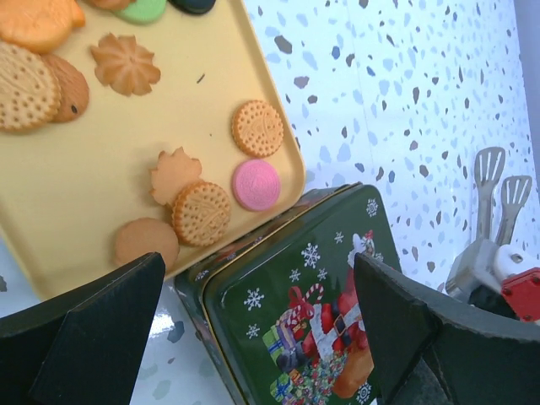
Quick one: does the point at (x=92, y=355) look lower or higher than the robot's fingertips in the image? lower
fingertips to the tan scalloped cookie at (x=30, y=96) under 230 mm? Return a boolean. true
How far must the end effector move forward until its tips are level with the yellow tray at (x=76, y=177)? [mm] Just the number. 73
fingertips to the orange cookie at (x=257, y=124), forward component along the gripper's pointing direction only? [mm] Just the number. 155
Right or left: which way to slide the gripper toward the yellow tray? left
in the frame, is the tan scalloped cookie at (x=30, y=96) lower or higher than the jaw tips higher
